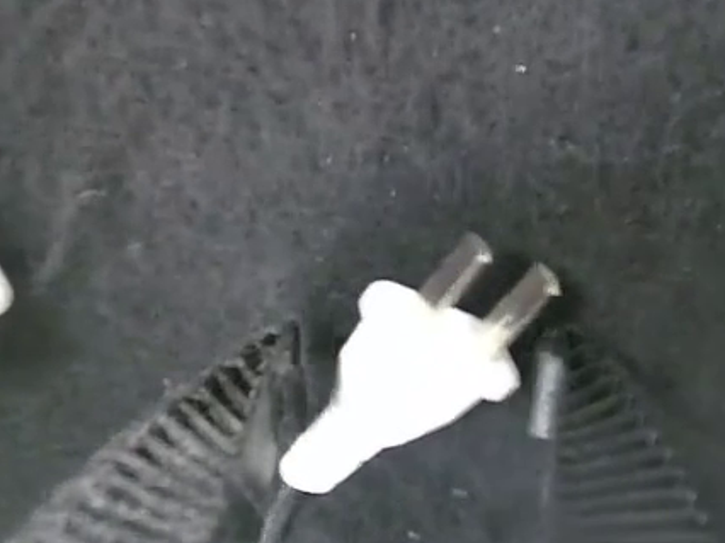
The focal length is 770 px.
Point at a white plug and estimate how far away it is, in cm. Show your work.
Location: (419, 361)
Edges: (369, 285), (443, 425)
Size in the image = √((443 − 369)² + (425 − 285)²) = 158 px
Real size ≈ 2.4 cm
Depth = focal length × real size ÷ size in the image = 770 × 2.4 ÷ 158 = 11.7 cm
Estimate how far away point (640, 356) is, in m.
0.114
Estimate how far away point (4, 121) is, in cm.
11.7
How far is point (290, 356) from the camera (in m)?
0.118
